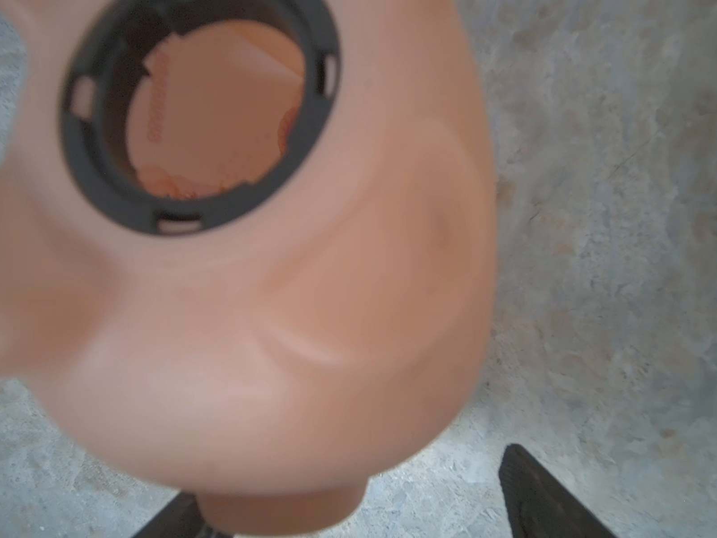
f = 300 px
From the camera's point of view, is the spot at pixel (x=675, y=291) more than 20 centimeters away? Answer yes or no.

No.

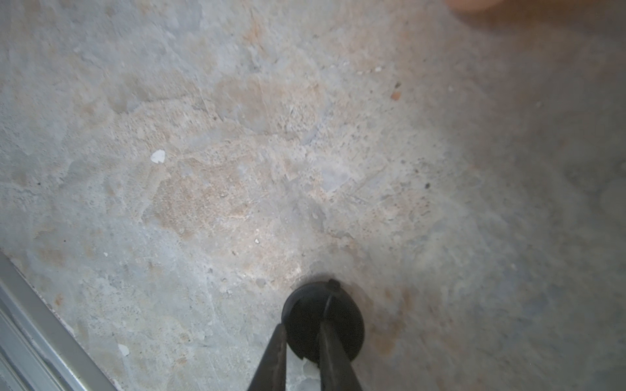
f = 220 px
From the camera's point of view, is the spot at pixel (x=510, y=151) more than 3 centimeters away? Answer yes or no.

Yes.

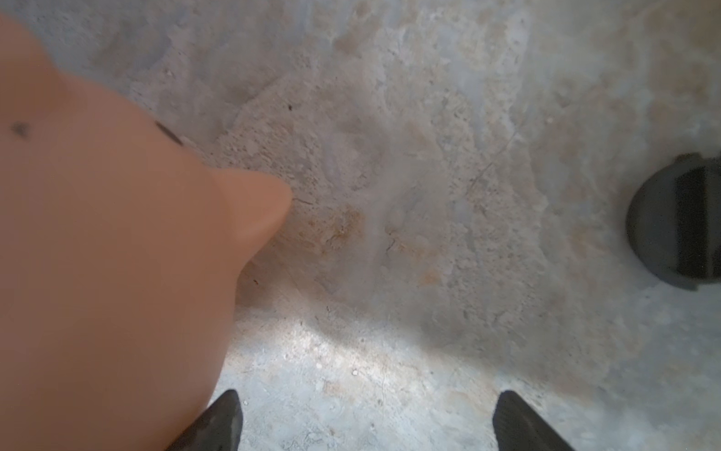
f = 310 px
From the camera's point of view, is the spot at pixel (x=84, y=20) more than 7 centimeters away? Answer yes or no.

Yes.

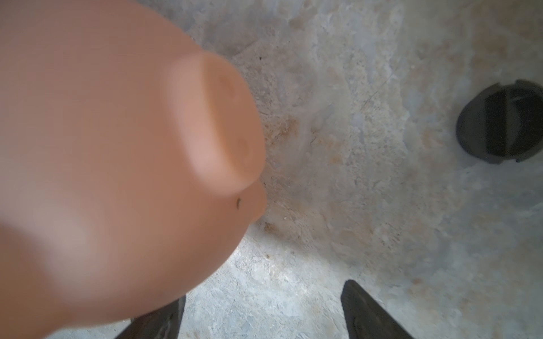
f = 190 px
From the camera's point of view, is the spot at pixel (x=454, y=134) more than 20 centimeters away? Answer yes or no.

No.

